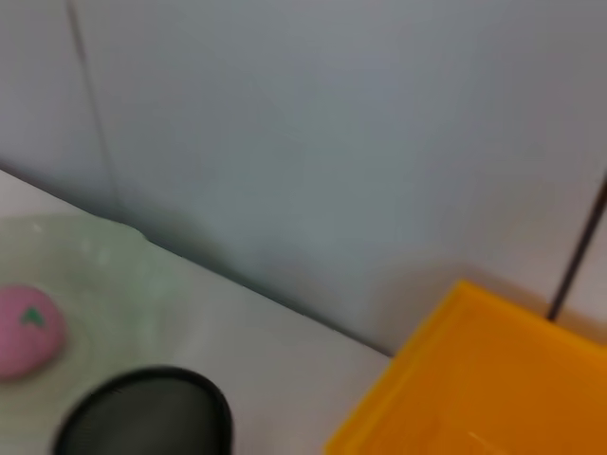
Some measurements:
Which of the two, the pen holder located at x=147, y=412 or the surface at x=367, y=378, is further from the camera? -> surface at x=367, y=378
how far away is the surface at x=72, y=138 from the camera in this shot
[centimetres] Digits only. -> 53.2
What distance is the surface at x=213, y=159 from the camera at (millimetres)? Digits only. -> 440
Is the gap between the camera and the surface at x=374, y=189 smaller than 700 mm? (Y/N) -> Y
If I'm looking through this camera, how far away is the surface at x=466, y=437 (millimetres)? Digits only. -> 382
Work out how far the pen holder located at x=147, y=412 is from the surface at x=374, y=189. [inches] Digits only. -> 7.4
